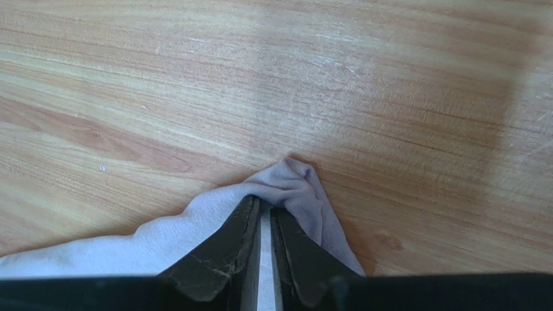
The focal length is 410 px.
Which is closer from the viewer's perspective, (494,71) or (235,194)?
(494,71)

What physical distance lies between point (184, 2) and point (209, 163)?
60 millimetres

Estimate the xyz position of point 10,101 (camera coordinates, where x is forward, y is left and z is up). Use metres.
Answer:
(0.204, 0.135, 0.028)

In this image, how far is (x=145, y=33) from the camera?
15.5 centimetres

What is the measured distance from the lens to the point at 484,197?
0.121 meters

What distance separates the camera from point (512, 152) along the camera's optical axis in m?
0.114

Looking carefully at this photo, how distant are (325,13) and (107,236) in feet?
0.504

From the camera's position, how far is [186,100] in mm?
156

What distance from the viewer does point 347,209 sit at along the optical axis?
14.1cm

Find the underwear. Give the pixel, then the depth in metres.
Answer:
(300,182), 0.141 metres

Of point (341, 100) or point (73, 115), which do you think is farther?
point (73, 115)

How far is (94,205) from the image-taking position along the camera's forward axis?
0.201m

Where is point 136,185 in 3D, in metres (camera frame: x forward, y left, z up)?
(0.183, 0.064, -0.014)

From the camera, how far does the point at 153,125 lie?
0.168 metres

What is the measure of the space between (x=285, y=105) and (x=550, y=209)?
8.5 centimetres

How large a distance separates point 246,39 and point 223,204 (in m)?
0.063

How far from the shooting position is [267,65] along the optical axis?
13.8cm

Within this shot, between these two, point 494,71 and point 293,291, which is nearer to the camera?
point 293,291
